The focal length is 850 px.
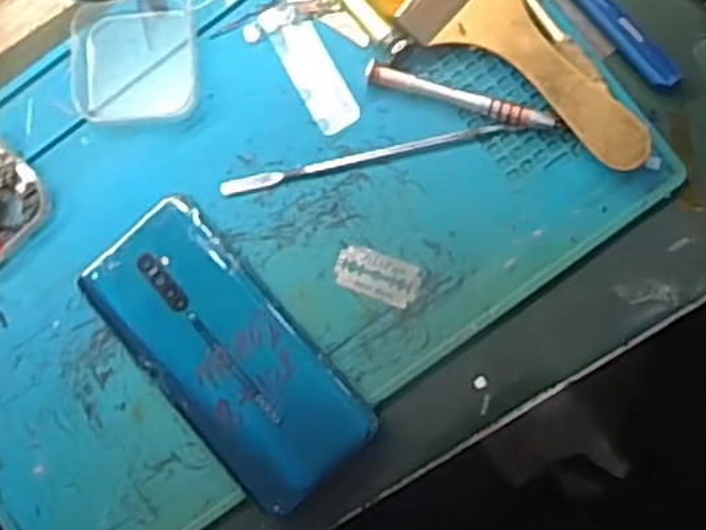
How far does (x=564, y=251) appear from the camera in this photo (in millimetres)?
409

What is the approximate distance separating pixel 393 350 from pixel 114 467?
15.3 centimetres

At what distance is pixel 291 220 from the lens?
42.8 cm

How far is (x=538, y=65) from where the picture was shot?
40.3 cm

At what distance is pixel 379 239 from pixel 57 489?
0.680 ft

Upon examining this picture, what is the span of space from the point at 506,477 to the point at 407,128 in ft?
1.322

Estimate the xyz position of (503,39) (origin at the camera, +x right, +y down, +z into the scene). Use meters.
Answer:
(0.072, -0.107, 0.407)

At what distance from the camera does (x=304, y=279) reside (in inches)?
16.67

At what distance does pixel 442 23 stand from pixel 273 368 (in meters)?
0.186

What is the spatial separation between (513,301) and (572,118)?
9.1 cm

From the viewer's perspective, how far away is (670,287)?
40.1cm

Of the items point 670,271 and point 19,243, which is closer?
point 670,271

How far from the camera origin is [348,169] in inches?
16.80

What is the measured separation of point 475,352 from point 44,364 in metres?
0.221

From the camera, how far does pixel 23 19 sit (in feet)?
1.517

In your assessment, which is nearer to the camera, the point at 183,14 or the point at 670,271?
the point at 670,271

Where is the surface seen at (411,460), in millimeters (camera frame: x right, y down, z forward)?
(28, 95, 408)

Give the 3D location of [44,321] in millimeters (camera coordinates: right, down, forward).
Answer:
(-161, 29, 441)

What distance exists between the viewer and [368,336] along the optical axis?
0.417 meters

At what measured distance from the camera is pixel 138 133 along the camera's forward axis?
1.444ft
